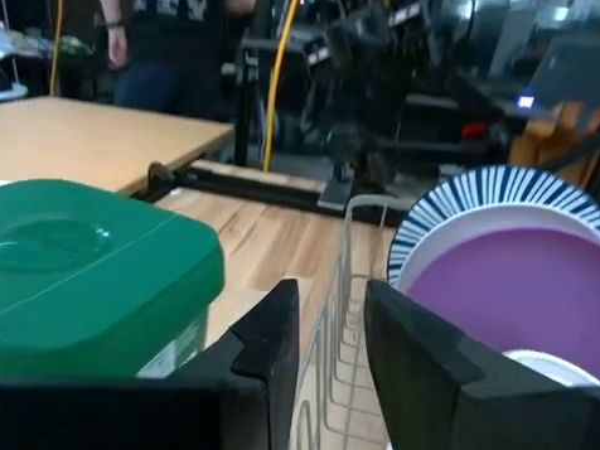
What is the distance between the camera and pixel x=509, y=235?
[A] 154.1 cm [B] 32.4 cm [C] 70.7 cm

[B] 32.4 cm

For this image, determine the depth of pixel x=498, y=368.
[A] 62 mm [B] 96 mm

[A] 62 mm

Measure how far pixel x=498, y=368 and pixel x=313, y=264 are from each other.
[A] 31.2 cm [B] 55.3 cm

[B] 55.3 cm

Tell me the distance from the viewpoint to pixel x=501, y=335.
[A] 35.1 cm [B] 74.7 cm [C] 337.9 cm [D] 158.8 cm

[A] 35.1 cm

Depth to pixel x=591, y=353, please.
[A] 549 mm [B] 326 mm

[B] 326 mm

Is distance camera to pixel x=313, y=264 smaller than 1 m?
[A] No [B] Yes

[B] Yes

